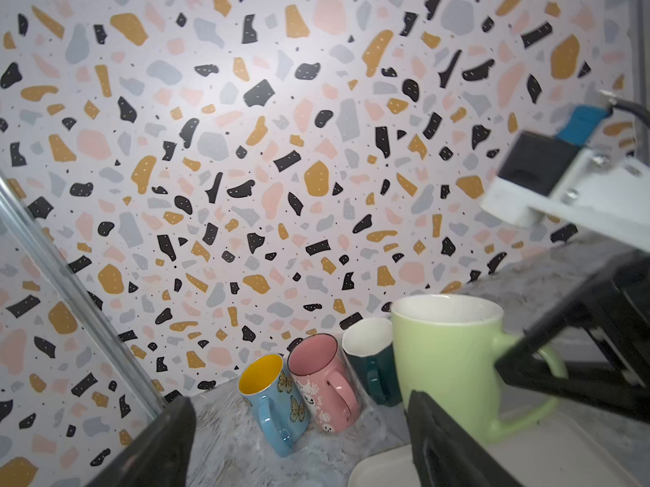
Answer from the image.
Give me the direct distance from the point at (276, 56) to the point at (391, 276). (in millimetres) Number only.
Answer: 487
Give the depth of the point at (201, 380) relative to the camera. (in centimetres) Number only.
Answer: 66.0
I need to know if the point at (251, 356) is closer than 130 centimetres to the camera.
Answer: yes
